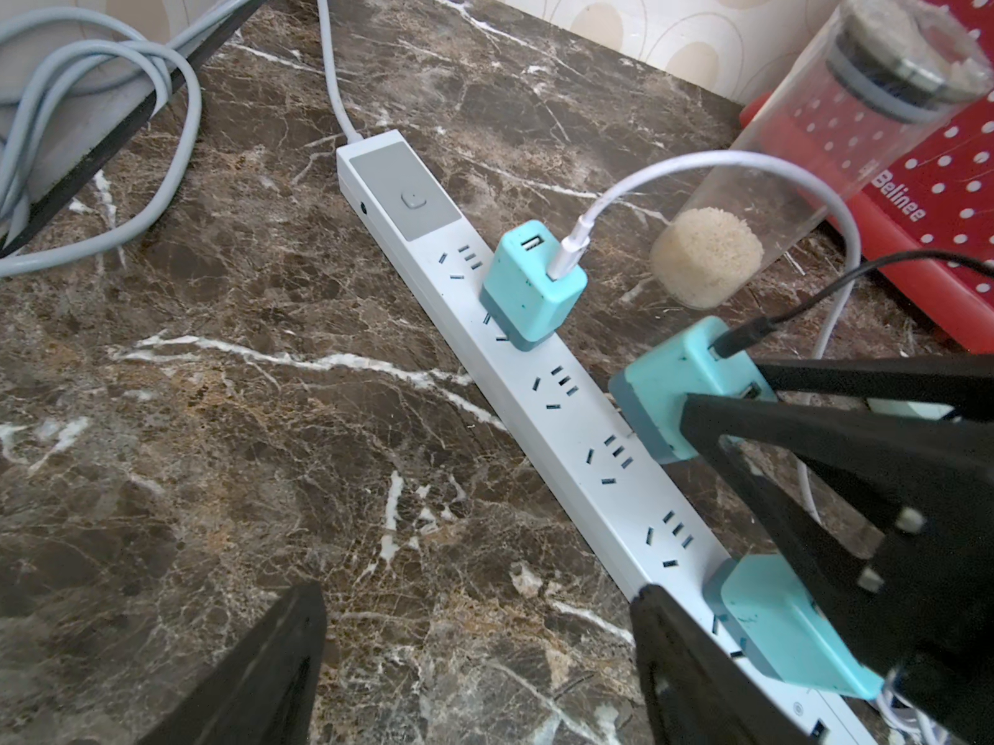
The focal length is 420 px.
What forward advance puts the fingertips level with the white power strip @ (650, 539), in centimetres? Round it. 8 centimetres
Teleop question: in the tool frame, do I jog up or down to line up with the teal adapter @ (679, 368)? up
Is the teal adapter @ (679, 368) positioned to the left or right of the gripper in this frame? right
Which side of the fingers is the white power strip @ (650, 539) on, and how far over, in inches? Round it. right: 3 inches
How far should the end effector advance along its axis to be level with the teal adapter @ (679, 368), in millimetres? 71 millimetres
